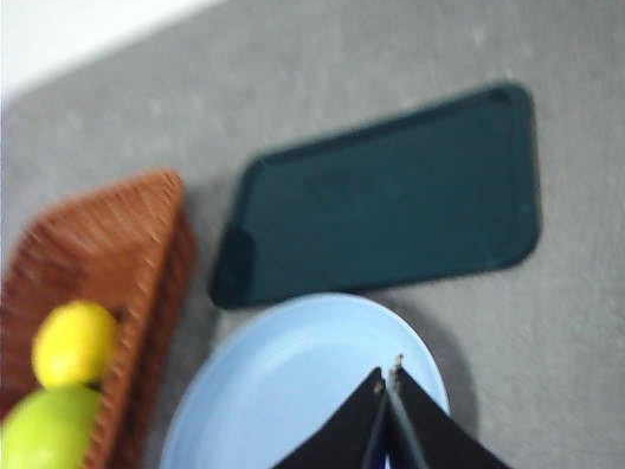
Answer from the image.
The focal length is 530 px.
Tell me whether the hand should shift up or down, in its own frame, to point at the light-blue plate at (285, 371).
It's down in the gripper's frame.
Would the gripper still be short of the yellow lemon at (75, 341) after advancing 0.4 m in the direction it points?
No
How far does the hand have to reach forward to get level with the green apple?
The green apple: 0.181 m.
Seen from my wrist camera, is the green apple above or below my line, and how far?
0.141 m down in the tool frame.
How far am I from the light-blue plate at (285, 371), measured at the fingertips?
I'd put it at 0.264 m.
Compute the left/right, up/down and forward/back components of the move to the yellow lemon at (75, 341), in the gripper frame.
Move the gripper 0.237 m left, 0.119 m down and 0.256 m forward.
